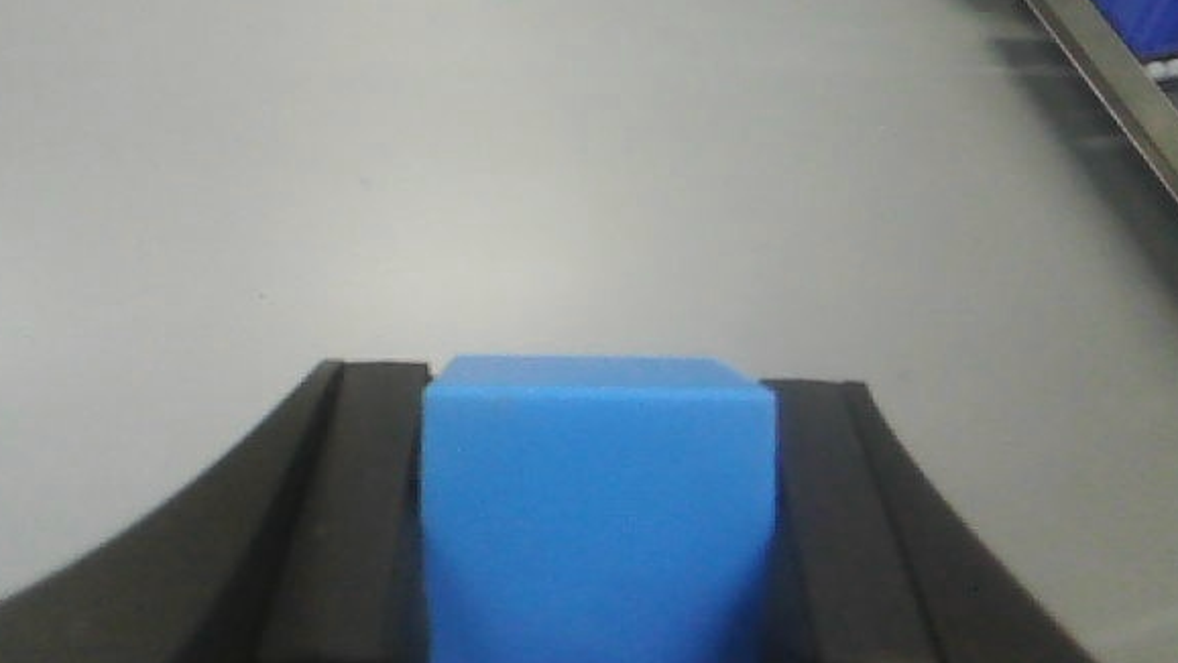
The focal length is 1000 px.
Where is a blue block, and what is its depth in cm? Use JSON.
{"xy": [599, 487], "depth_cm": 9.8}
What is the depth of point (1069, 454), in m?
1.284
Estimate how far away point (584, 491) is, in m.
0.098
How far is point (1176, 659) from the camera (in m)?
1.182
